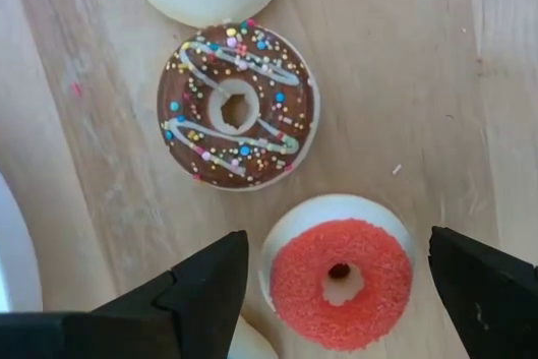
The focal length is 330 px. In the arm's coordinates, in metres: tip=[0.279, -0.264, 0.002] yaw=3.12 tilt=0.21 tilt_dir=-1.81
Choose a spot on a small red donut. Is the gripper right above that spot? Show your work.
Small red donut: at (341, 281)
Going straight down, the gripper lands at: (336, 236)
Offset right in the picture: about 0.000 m
Offset up in the picture: about -0.010 m
Picture right, in the arm's axes = (cos(yaw), sin(yaw)) = (cos(3.12), sin(3.12)) = (-1.000, 0.022)
Picture up, in the arm's axes = (-sin(yaw), cos(yaw)) = (-0.022, -1.000)
Move = offset right * picture right + offset up * picture up = 0.000 * (-1.000, 0.022) + (-0.010) * (-0.022, -1.000) = (0.000, 0.010) m
Target = tip + move = (0.279, -0.264) + (0.000, 0.010) = (0.279, -0.254) m
Length of the move = sqrt(0.000^2 + 0.010^2) = 0.010 m
Lined up (within 0.02 m)? 0.010 < 0.02, so yes
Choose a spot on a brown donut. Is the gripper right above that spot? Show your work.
Brown donut: at (239, 106)
Going straight down, the gripper lands at: (336, 236)
Offset right in the picture: about -0.031 m
Offset up in the picture: about 0.042 m
Picture right, in the arm's axes = (cos(yaw), sin(yaw)) = (cos(3.12), sin(3.12)) = (-1.000, 0.022)
Picture up, in the arm's axes = (-sin(yaw), cos(yaw)) = (-0.022, -1.000)
Move = offset right * picture right + offset up * picture up = -0.031 * (-1.000, 0.022) + 0.042 * (-0.022, -1.000) = (0.030, -0.043) m
Target = tip + move = (0.279, -0.264) + (0.030, -0.043) = (0.309, -0.307) m
Length of the move = sqrt(0.030^2 + (-0.043)^2) = 0.052 m
Lined up (within 0.02 m)? 0.052 >= 0.02, so no
